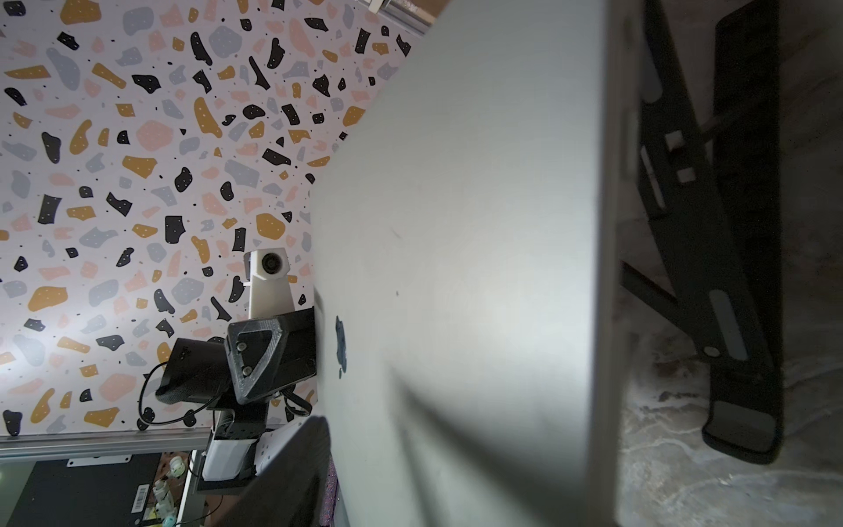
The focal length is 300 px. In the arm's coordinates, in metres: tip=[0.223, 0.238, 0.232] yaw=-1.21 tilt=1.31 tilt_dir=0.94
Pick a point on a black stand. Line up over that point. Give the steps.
Black stand: pixel (709, 203)
Going straight down, the gripper lands at: (726, 431)
Gap right in the image ≈ 0.056 m (measured in the arm's xy plane; from this camera angle, the point appears left of the landing spot)
Gap up in the image ≈ 0.090 m
Image right, in the arm's axes = (cos(yaw), sin(yaw)) = (cos(-1.21), sin(-1.21)) = (0.353, -0.936)
Image up, in the arm's axes = (-sin(yaw), cos(yaw)) = (0.936, 0.353)
Move = gap right × image right + gap up × image up = 0.056 × (0.353, -0.936) + 0.090 × (0.936, 0.353) = (0.104, -0.021) m
Goal = tip + move = (0.223, 0.238) + (0.104, -0.021) = (0.327, 0.217) m
Distance to move = √(0.104² + (-0.021)²) = 0.106 m
Lined up before the move (within 0.02 m)? 0.106 ≥ 0.02, so no
